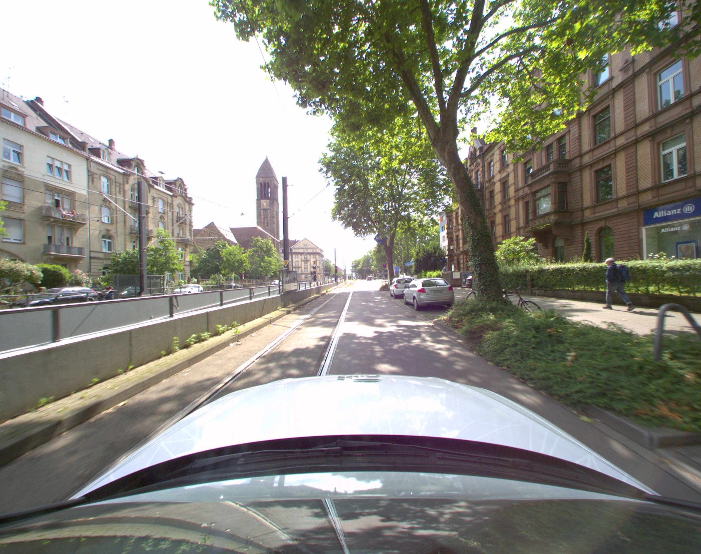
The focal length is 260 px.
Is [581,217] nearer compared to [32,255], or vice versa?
[581,217]

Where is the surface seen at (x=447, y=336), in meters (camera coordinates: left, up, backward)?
(-2.31, -1.52, -6.61)

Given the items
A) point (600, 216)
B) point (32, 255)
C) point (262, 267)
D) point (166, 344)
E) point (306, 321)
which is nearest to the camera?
point (166, 344)

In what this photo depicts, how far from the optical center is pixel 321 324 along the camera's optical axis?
869 cm

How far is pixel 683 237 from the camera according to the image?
13380 millimetres

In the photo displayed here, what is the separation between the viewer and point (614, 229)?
1617cm

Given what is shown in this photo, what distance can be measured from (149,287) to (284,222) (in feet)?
27.8

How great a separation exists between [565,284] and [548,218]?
384 inches

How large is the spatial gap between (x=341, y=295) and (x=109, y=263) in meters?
30.9

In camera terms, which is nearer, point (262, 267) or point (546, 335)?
point (546, 335)

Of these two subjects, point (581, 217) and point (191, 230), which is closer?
point (581, 217)

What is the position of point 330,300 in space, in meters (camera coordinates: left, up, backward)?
(1.70, -1.72, -17.90)

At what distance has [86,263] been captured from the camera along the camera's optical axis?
29743mm

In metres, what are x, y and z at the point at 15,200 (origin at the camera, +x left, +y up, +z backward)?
(30.87, 6.73, -23.84)

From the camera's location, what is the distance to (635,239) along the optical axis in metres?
14.9

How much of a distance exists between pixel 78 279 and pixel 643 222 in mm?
48663

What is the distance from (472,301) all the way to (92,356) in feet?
27.2

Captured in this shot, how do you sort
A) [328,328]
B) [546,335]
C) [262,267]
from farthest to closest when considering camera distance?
[262,267] → [328,328] → [546,335]

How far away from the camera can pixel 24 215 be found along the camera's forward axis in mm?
24252

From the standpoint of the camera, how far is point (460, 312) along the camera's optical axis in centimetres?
717

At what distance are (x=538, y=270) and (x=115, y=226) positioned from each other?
149ft

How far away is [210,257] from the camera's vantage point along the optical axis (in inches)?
2640

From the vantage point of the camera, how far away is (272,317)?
31.3 ft
